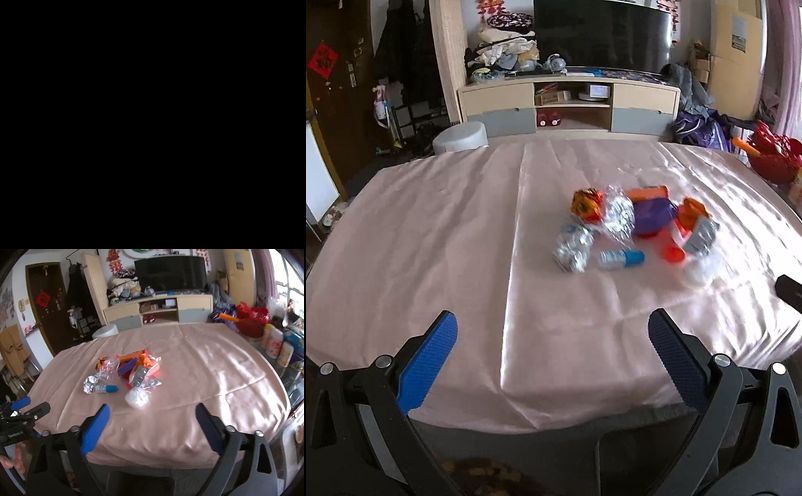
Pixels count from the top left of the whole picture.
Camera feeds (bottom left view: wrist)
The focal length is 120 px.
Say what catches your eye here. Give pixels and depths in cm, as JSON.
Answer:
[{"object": "white plastic wad", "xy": [137, 398], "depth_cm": 21.0}]

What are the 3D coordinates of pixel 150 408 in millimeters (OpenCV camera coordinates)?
(-3, 68, 226)

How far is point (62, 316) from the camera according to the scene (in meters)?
1.655

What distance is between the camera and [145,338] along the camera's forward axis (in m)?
0.463

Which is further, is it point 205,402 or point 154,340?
point 154,340

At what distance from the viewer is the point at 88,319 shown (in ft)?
5.780

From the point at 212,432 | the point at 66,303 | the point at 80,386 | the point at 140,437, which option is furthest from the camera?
the point at 66,303

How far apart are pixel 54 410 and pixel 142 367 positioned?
30.4 cm

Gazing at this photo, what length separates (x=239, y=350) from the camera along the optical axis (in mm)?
305

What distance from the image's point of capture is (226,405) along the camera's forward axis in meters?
0.191

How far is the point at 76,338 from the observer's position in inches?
79.17

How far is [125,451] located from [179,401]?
0.143 metres

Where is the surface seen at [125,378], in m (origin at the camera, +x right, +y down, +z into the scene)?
(-0.069, 0.012, 0.305)

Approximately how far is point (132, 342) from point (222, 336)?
36.9 cm

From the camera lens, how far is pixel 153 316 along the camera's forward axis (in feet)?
5.131

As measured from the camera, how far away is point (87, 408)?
0.813ft

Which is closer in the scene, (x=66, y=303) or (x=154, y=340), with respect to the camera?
(x=154, y=340)

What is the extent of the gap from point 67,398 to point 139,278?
1.840 meters
